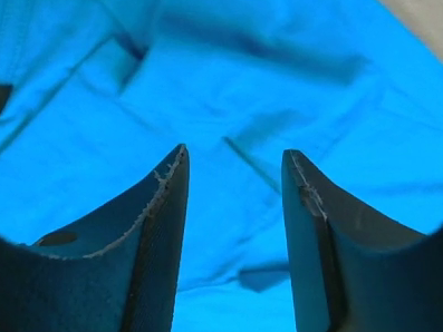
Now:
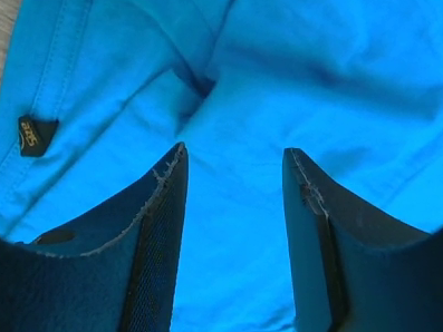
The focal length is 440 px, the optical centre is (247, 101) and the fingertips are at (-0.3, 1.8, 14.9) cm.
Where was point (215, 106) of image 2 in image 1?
[153, 69]
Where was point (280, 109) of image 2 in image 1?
[215, 75]
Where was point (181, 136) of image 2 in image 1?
[123, 98]
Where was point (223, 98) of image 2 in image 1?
[160, 63]
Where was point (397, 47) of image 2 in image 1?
[316, 21]
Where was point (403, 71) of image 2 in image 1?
[322, 42]
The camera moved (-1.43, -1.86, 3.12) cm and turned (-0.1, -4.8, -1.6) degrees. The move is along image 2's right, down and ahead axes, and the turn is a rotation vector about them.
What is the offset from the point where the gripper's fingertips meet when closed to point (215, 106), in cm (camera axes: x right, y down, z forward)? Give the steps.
Same point in image 1: (153, 69)
Lens distortion: small
Without the rotation = (153, 69) rotated by (0.1, 4.8, 1.6) degrees = (192, 67)
Shift in y = 67 - 106 = -39 px
Pixels from centre = 67 - 101 = -34 px
Depth = (focal length * move down - pixels from centre * move ahead) / shift = (440 * (-1.86) - (-34) * 3.12) / (-39) = (-818.4 - (-106.08)) / (-39) = -712.32 / (-39) = 18.3 cm
Right of the camera = (x - centre x) * depth / focal length = (215 - 247) * 18.3 / 440 = -1.3 cm
Down from the camera = (y - centre y) * depth / focal length = (106 - 101) * 18.3 / 440 = 0.2 cm
Offset = (right, down, depth) - fingertips = (-1.3, 0.2, 18.3) - (-0.3, 1.8, 14.9) = (-1.0, -1.6, 3.4) cm
Would closing now pinch that exact spot? no
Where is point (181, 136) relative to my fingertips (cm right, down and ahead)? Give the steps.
Same point in image 1: (123, 98)
Lens distortion: small
Without the rotation = (123, 98) rotated by (0.1, 4.8, 1.6) degrees = (162, 94)
Shift in y = 94 - 136 = -42 px
Pixels from centre = 94 - 101 = -7 px
Depth = (focal length * move down - pixels from centre * move ahead) / shift = (440 * (-1.86) - (-7) * 3.12) / (-42) = (-818.4 - (-21.84)) / (-42) = -796.56 / (-42) = 19.0 cm
Right of the camera = (x - centre x) * depth / focal length = (181 - 247) * 19.0 / 440 = -2.9 cm
Down from the camera = (y - centre y) * depth / focal length = (136 - 101) * 19.0 / 440 = 1.5 cm
Offset = (right, down, depth) - fingertips = (-2.9, 1.5, 19.0) - (-0.3, 1.8, 14.9) = (-2.6, -0.3, 4.1) cm
Would closing now pinch that exact spot? no
